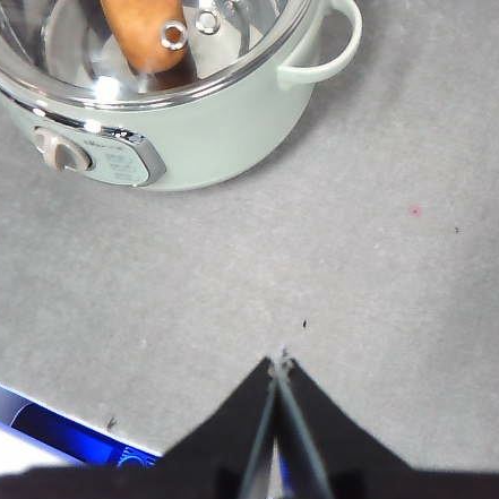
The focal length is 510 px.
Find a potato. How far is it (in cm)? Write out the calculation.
Location: (139, 32)
Opposite edges: (114, 37), (183, 37)
Apparent size = 183 − 114 = 69 px
Physical size ≈ 5.0 cm
Depth = focal length × physical size ÷ apparent size = 510 × 5.0 ÷ 69 = 37.0 cm
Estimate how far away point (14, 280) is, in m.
0.408
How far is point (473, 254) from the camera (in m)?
0.417
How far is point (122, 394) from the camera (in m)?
0.387
